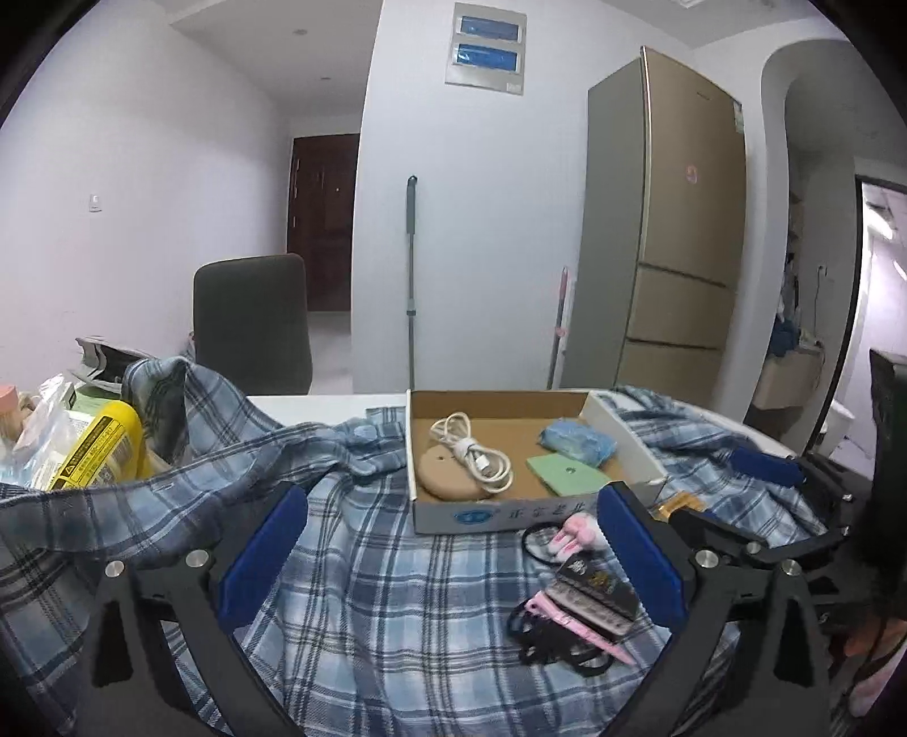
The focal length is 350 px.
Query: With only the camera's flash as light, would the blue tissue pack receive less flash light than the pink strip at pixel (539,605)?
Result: Yes
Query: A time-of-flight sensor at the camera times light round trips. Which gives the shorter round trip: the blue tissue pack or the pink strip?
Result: The pink strip
